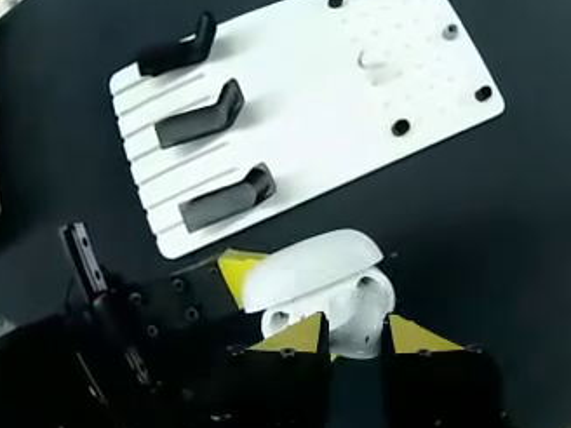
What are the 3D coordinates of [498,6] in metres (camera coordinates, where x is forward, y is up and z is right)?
(0.265, 0.199, 0.197)

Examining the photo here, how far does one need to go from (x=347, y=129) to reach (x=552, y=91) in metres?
0.207

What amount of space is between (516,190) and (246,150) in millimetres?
222

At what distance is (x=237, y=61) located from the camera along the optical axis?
26.7 cm

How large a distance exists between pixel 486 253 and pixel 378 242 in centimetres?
9.2

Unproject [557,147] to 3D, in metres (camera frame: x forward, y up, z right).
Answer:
(0.260, 0.057, 0.243)

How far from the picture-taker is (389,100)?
261mm

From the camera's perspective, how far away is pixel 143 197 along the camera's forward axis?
0.882ft

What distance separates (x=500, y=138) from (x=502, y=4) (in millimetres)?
143

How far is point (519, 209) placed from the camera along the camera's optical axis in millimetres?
261

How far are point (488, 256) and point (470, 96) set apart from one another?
13.3cm

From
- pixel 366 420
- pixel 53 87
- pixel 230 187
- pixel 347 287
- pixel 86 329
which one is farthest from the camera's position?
pixel 53 87

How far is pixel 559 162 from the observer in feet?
0.852

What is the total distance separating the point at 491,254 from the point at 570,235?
0.292ft

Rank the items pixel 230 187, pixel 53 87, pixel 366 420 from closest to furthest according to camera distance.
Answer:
pixel 230 187 → pixel 366 420 → pixel 53 87

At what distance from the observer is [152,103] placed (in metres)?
0.270

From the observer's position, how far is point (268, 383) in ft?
0.270

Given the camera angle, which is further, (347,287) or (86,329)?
(86,329)

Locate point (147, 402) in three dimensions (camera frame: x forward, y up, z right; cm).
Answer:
(14.3, -8.5, -6.6)

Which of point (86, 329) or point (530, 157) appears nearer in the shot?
point (86, 329)

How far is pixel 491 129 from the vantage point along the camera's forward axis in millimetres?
264

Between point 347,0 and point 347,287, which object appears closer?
point 347,287

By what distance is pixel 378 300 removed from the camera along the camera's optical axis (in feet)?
0.364
